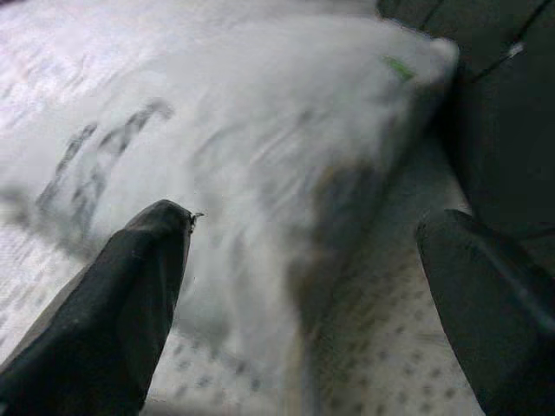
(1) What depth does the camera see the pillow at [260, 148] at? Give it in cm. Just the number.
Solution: 26.5
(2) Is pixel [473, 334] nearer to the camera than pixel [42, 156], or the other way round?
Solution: pixel [473, 334]
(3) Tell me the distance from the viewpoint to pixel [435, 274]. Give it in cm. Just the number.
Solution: 9.3
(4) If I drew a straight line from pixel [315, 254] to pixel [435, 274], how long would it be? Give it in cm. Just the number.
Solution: 15.0
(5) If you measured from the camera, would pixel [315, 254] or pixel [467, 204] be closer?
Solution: pixel [315, 254]
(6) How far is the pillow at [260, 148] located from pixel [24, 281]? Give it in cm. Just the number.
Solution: 25.8
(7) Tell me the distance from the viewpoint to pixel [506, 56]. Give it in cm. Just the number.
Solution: 40.5
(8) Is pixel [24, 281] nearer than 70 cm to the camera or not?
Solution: yes
